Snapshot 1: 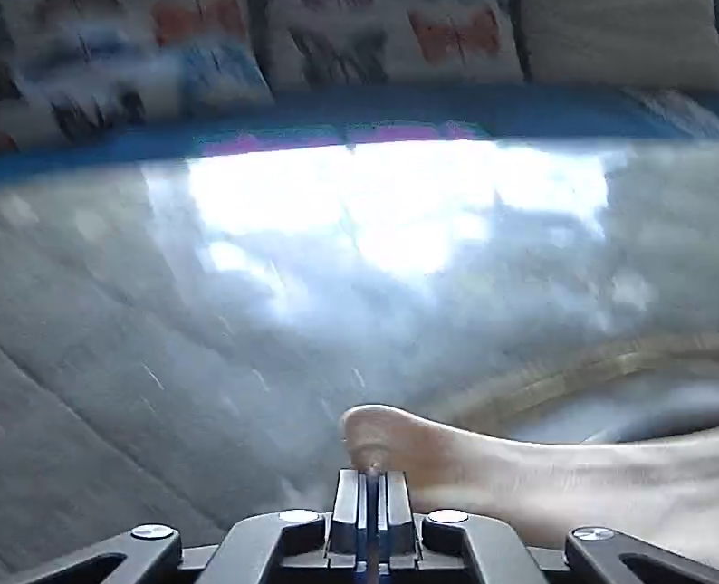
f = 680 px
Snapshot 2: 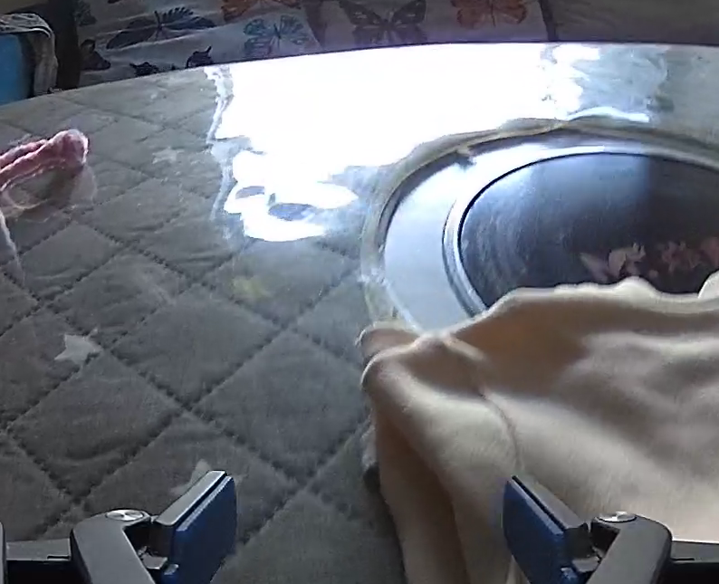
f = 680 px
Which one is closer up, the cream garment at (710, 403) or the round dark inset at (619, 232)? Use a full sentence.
Of the two, the cream garment at (710, 403) and the round dark inset at (619, 232), the one nearest the camera is the cream garment.
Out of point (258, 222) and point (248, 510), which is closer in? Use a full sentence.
Weighing point (258, 222) against point (248, 510) for camera distance, the nearer is point (248, 510).
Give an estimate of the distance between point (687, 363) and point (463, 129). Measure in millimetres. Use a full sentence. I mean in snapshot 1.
The direct distance between point (687, 363) and point (463, 129) works out to 1104 millimetres.
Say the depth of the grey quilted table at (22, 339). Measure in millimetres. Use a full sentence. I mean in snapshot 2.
The estimated depth of the grey quilted table at (22, 339) from the camera is 272 millimetres.
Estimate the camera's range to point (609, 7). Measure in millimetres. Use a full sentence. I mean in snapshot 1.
The distance from the camera to point (609, 7) comes out to 1562 millimetres.
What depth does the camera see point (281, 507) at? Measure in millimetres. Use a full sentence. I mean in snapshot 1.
The distance between the lens and point (281, 507) is 199 millimetres.
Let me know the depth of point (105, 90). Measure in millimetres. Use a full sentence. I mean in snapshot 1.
The camera is separated from point (105, 90) by 1283 millimetres.
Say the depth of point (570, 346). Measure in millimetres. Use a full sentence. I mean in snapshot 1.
The estimated depth of point (570, 346) from the camera is 263 millimetres.
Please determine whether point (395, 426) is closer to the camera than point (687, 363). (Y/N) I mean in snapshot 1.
Y
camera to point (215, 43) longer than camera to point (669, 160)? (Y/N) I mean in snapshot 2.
Y
